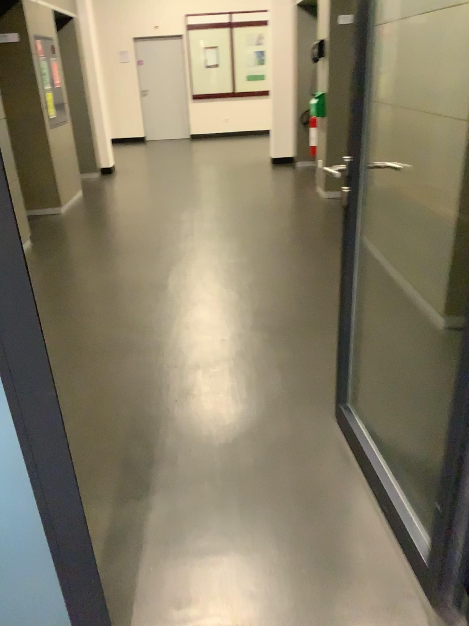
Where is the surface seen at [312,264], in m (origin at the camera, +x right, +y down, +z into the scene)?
(0.61, -0.32, 3.98)

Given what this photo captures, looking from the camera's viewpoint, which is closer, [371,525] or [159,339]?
[371,525]

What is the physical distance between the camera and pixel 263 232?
4.77 metres

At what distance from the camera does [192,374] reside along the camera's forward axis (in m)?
2.62

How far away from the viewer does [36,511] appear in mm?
1098

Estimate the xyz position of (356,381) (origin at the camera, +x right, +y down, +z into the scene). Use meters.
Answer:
(0.50, 0.31, 2.12)

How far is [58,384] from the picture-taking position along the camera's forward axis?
2.61m

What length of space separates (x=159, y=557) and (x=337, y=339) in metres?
0.99

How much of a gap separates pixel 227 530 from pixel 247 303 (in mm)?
1821

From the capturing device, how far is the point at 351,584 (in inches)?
59.1

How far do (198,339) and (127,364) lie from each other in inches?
16.9

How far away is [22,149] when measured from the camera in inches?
184

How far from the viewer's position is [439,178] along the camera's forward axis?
9.25ft

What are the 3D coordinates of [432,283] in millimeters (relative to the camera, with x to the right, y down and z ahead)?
(1141, -129, 2979)

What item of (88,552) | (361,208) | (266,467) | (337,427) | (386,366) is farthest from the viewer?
(386,366)

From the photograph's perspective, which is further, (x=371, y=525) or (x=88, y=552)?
(x=371, y=525)

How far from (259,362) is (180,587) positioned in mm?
1316

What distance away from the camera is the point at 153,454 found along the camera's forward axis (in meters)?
2.06

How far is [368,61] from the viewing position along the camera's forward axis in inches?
62.6

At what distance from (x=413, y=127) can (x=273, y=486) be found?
235cm

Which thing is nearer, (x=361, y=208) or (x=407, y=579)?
(x=407, y=579)

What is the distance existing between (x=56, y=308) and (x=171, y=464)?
72.4 inches

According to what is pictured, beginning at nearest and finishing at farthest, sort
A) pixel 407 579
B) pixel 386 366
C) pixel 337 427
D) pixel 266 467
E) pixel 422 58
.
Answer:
pixel 407 579 → pixel 266 467 → pixel 337 427 → pixel 386 366 → pixel 422 58
